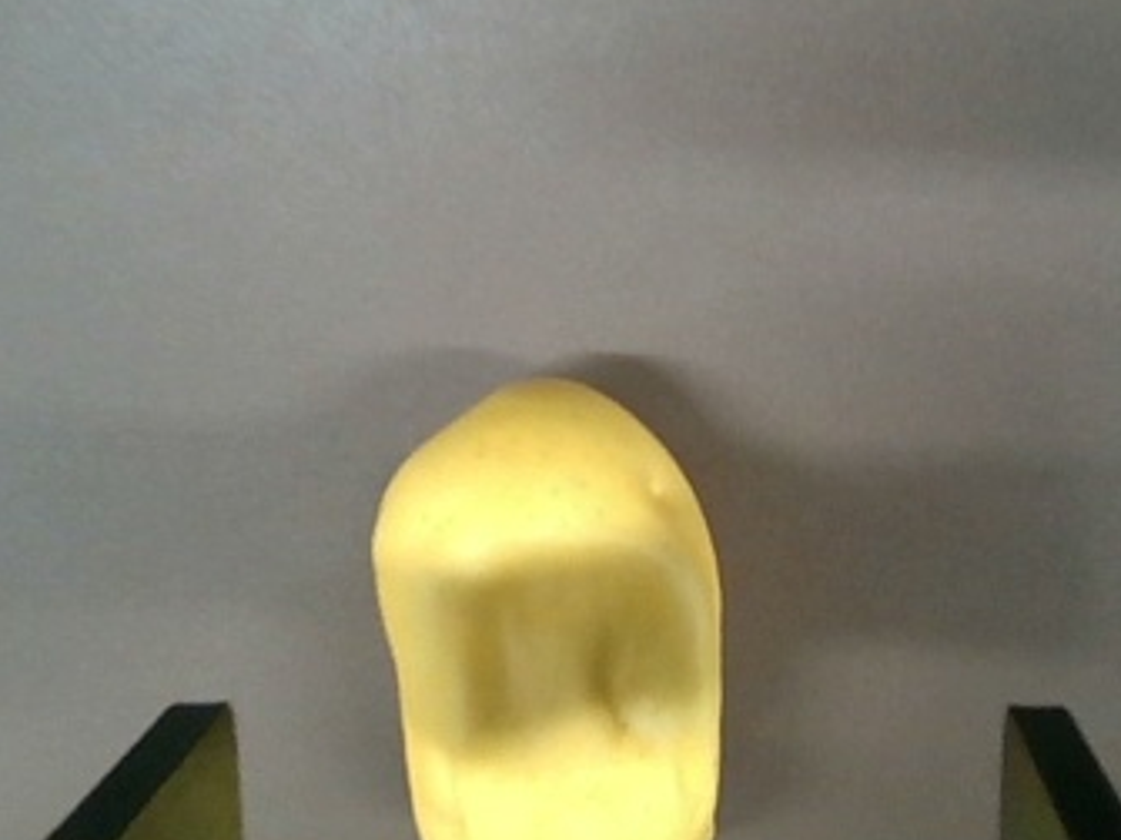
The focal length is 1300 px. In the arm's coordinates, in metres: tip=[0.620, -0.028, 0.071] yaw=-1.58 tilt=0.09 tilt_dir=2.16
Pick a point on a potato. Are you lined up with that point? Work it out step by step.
Potato: at (550, 664)
Going straight down, the gripper lands at: (641, 718)
Error right in the image ≈ -0.012 m
Error up in the image ≈ 0.009 m
Image right, in the arm's axes = (cos(yaw), sin(yaw)) = (cos(-1.58), sin(-1.58)) = (-0.009, -1.000)
Image up, in the arm's axes = (-sin(yaw), cos(yaw)) = (1.000, -0.009)
Move = error right × image right + error up × image up = -0.012 × (-0.009, -1.000) + 0.009 × (1.000, -0.009) = (0.009, 0.012) m
New position = tip + move = (0.620, -0.028) + (0.009, 0.012) = (0.629, -0.016) m
Length of the move = √(0.009² + 0.012²) = 0.015 m
Lined up (within 0.02 m)? 0.015 < 0.02, so yes
